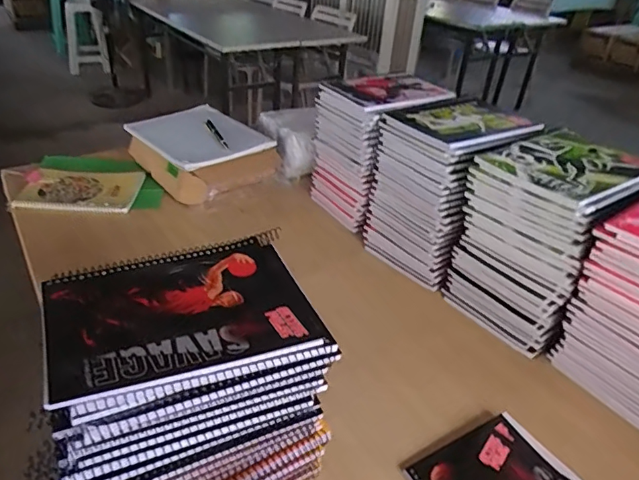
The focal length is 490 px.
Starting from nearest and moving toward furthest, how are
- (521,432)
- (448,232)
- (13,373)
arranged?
(521,432) → (448,232) → (13,373)

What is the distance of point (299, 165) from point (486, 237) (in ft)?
1.633

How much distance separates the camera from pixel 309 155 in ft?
3.539

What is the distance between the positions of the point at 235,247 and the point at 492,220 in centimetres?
39.0

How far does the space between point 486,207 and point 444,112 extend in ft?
0.705

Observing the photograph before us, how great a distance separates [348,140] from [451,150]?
0.233 metres

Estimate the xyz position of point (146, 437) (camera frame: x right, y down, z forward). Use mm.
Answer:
(-125, 143, 349)

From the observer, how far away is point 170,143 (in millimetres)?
1127

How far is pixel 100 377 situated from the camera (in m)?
0.322

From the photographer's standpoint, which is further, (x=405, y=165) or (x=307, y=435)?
(x=405, y=165)

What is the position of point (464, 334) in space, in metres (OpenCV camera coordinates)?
(0.212, 0.139, 0.749)

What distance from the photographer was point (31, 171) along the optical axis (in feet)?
3.390

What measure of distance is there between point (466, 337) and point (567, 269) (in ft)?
0.581

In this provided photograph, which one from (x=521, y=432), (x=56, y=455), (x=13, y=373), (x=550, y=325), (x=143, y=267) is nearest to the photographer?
(x=56, y=455)

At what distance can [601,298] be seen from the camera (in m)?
0.610

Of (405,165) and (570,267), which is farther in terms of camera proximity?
(405,165)

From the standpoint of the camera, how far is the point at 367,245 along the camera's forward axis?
905 mm

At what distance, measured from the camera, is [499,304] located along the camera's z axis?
742 mm

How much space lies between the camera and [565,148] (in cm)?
73.3

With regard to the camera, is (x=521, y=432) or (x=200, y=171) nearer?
(x=521, y=432)

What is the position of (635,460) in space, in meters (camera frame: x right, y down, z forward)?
(0.355, 0.248, 0.591)

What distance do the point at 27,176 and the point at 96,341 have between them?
0.841 metres

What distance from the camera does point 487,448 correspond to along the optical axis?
55.5 centimetres
